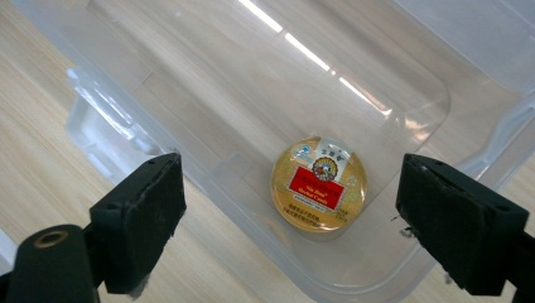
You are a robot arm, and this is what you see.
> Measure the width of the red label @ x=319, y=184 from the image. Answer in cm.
1.5cm
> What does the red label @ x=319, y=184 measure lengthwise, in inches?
1.4in
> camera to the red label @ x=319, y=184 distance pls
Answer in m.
0.195m
